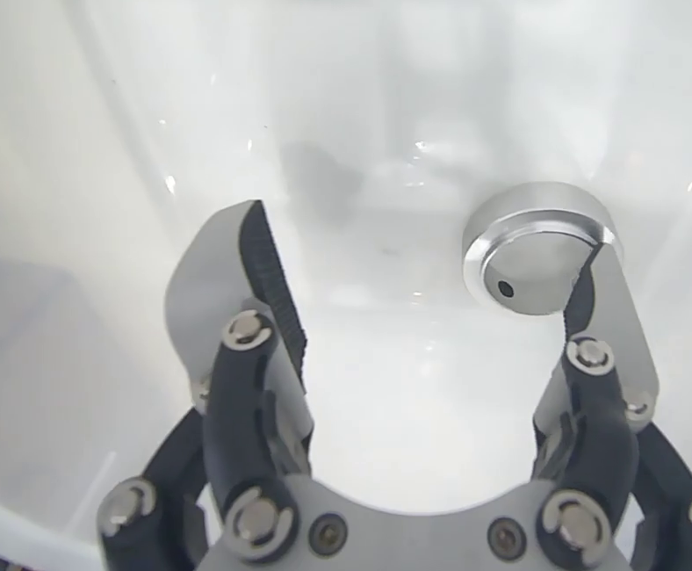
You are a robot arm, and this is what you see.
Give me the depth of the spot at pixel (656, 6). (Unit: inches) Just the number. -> 3.0
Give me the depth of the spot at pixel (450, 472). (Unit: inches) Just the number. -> 11.3
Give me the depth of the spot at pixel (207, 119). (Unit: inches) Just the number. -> 5.0
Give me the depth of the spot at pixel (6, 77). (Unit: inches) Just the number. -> 5.2
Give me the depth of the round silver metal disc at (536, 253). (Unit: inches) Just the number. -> 4.7
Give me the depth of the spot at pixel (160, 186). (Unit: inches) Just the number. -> 6.0
